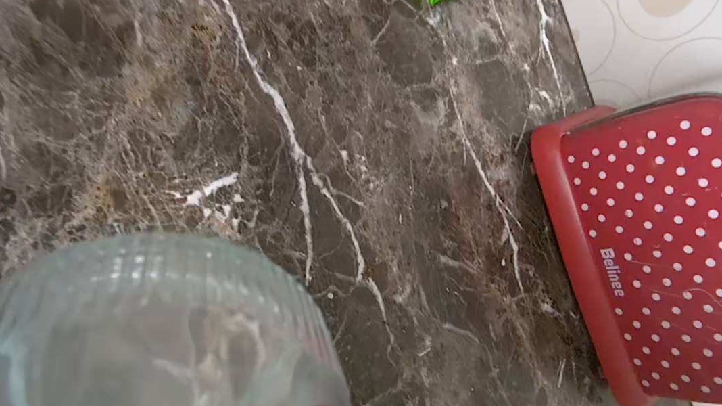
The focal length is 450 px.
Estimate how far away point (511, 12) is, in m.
0.508
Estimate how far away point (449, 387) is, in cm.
37.6
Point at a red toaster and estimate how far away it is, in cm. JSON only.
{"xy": [704, 229], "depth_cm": 36.3}
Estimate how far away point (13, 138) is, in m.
0.263
